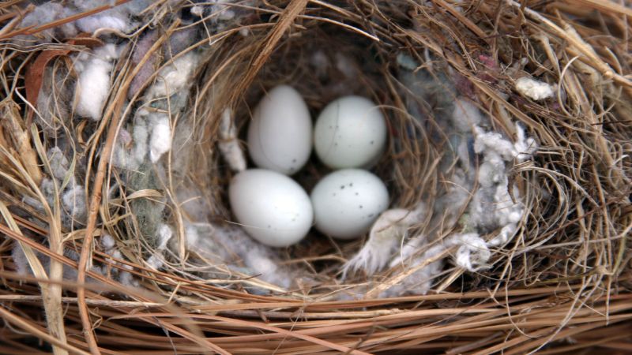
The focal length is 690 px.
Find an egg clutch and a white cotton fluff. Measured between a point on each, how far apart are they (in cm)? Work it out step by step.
Egg clutch: at (287, 156), depth ≈ 14.6 cm
White cotton fluff: at (384, 239), depth ≈ 13.8 cm
Difference in the image plane ≈ 2.6 cm
Depth difference = 14.6 - 13.8 = 0.8 cm
Straight-line distance = √(difference in the image plane² + depth difference²) = √(2.6² + 0.8²) = 2.7 cm
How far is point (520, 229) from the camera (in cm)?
12.5
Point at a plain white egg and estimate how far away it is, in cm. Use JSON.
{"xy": [280, 131], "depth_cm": 14.3}
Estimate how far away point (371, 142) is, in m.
0.146
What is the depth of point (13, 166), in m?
0.117
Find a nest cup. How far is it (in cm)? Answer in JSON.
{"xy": [318, 84], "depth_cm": 15.3}
